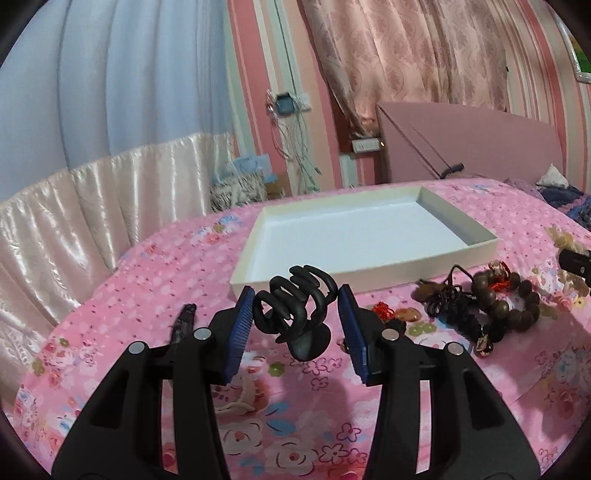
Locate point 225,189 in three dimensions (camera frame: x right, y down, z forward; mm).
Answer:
(-259, -170, 823)

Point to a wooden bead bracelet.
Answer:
(514,302)

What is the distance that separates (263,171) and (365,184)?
0.565m

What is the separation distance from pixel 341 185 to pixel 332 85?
55.5 cm

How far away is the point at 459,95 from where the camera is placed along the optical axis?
92.2 cm

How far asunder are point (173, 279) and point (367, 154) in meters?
1.140

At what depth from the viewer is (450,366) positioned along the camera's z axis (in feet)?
0.171

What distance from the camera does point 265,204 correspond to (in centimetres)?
56.3

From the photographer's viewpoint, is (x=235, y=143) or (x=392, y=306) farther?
(x=235, y=143)

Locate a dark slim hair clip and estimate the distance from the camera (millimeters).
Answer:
(183, 320), 169 millimeters

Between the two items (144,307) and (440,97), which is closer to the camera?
(144,307)

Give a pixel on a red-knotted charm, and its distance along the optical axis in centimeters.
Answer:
(388, 311), 17.7 centimeters

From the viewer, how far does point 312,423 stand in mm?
115

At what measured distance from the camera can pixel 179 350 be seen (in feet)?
0.205

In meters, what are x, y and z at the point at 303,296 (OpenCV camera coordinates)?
(0.004, 0.031, 0.113)

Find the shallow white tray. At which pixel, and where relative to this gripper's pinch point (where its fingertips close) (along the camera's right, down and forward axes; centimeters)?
[476,253], offset (21.4, -1.2, 7.6)

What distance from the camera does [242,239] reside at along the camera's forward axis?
403 mm

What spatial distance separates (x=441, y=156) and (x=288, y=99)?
0.866 meters

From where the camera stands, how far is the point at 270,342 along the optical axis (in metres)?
0.193

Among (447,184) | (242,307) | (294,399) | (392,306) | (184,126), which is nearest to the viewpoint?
(242,307)

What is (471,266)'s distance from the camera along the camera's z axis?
8.47 inches
